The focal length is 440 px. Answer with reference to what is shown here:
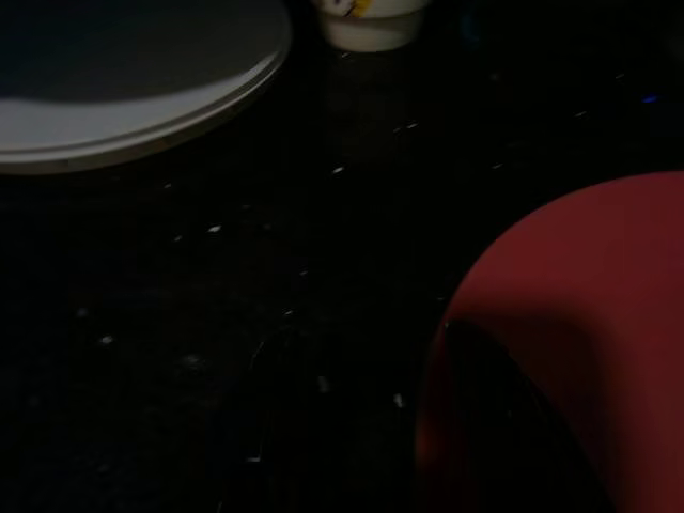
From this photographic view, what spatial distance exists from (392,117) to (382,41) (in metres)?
0.07

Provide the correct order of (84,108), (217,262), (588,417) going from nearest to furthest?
(588,417) < (217,262) < (84,108)

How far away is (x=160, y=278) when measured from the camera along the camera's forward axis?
0.16 metres

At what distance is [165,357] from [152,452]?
0.099 ft

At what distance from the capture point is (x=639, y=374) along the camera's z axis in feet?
0.36

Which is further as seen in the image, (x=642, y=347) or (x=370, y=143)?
(x=370, y=143)

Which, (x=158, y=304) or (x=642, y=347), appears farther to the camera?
(x=158, y=304)

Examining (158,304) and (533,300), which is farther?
(158,304)

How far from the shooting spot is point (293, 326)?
0.489 feet

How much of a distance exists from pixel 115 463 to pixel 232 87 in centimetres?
17.8

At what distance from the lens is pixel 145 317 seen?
0.15 m

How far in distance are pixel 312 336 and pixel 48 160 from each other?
152mm

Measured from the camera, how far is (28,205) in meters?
0.19

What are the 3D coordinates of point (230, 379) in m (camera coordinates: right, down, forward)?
(-0.037, 0.039, 0.137)

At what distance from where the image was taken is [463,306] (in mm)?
113

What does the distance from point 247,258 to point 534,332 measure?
0.11m

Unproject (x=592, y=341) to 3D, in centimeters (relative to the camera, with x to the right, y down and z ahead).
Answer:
(6.6, 2.2, 11.4)

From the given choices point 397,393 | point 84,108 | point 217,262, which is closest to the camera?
point 397,393

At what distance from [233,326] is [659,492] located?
12.6 cm

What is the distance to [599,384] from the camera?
108 mm

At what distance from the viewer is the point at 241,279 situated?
0.536 feet

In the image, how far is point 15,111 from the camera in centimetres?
21.1

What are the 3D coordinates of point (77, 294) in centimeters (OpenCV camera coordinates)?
(-10.0, 1.4, 15.9)
